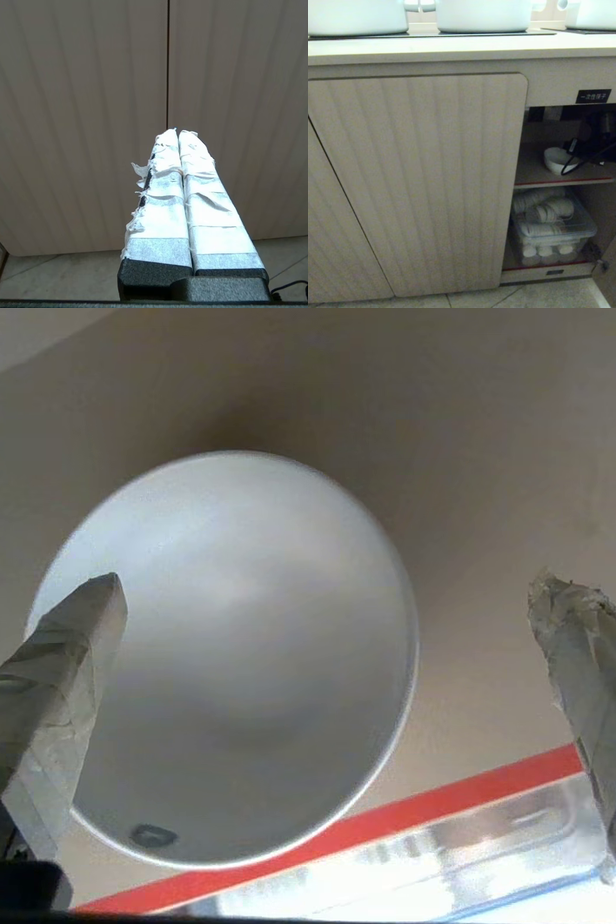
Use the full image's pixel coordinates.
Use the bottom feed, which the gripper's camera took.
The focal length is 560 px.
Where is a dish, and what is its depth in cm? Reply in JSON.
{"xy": [240, 656], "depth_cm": 19.7}
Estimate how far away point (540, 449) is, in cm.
20.1
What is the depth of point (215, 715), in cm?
19.1
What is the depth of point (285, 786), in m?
0.17
